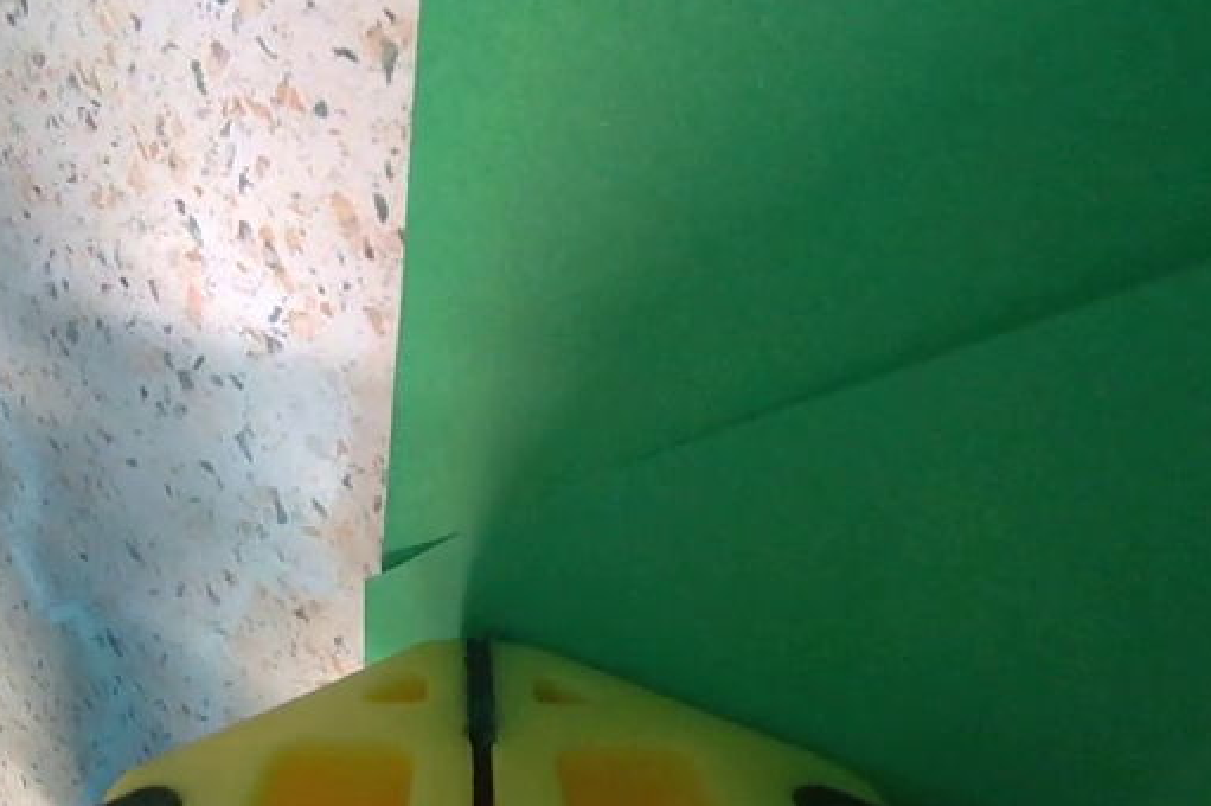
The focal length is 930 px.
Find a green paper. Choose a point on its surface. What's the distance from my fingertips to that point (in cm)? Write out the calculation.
Where the fingertips would meet: at (484, 688), depth ≈ 9.3 cm
Green paper: at (733, 174), depth ≈ 6.0 cm
Ahead = object depth - fingertip depth = 6.0 - 9.3 = -3.3 cm
Right of the fingertips ≈ 1.6 cm
Down from the fingertips ≈ -4.6 cm
Straight-line distance = √(ahead² + right² + down²) = √((-3.3)² + 1.6² + (-4.6)²) = 5.9 cm
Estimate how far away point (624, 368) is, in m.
0.070
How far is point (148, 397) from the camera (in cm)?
12.6
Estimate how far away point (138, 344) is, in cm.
12.3
